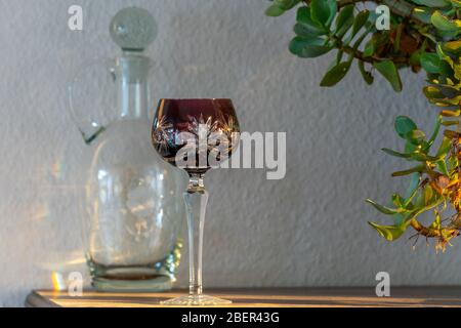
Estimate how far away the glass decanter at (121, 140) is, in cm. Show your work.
Opposite edges: (116, 12), (146, 289)
Actual size ≈ 29.2 cm
Size in the image = sqrt((146 - 116)^2 + (289 - 12)^2) = 279 px
Focal length ≈ 1440 px
Distance = focal length * actual size / size in the image = 1440 * 29.2 / 279 = 150.7 cm
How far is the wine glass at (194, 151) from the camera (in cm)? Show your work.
Opposite edges: (194, 99), (194, 304)
Actual size ≈ 19.8 cm
Size in the image = 304 - 99 = 205 px
Distance = focal length * actual size / size in the image = 1440 * 19.8 / 205 = 139.1 cm
